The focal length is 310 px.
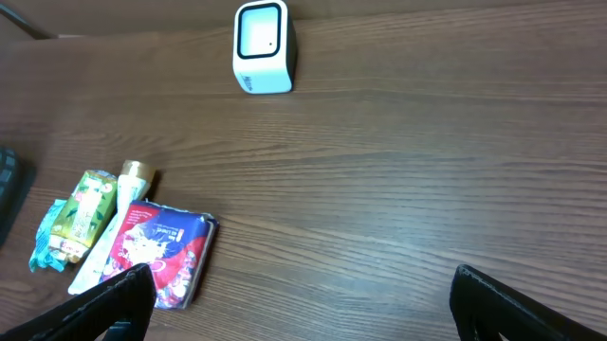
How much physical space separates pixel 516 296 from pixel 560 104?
435mm

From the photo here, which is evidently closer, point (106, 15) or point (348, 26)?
point (348, 26)

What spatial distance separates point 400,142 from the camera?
42.4cm

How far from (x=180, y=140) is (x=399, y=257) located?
398mm

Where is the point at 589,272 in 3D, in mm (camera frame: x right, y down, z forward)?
(300, 108, 317)

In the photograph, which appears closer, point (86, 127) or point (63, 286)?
point (63, 286)

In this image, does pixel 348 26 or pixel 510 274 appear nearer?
pixel 510 274

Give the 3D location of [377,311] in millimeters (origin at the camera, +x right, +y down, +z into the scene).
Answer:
(89, 166, 357)

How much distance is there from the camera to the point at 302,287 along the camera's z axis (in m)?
0.389

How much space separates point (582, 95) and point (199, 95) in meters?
0.569

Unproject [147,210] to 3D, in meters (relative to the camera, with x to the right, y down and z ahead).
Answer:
(-0.213, 0.058, 0.427)

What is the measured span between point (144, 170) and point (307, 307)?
320mm

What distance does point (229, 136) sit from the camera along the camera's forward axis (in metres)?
0.508

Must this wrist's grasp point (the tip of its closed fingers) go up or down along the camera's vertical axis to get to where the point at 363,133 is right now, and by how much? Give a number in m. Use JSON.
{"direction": "up", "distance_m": 0.086}

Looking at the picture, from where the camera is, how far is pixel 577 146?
36.3 cm

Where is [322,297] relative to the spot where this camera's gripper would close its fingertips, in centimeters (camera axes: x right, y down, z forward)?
(2.8, 12.4, 28.3)

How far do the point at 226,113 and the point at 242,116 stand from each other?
33 millimetres

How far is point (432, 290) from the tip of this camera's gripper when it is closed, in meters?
0.313

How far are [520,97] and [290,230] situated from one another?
0.353 metres

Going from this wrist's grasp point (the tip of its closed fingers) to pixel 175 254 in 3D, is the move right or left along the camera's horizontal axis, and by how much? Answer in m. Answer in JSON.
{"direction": "left", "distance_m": 0.159}

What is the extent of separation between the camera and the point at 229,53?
581 mm

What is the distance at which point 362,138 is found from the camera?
44.2cm

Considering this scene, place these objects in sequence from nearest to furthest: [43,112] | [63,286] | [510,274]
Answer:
[510,274] → [63,286] → [43,112]

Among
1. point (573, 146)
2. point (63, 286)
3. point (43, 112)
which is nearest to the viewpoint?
point (573, 146)

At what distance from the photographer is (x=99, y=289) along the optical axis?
0.074m

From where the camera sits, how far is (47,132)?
0.642 meters

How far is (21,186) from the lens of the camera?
0.578m
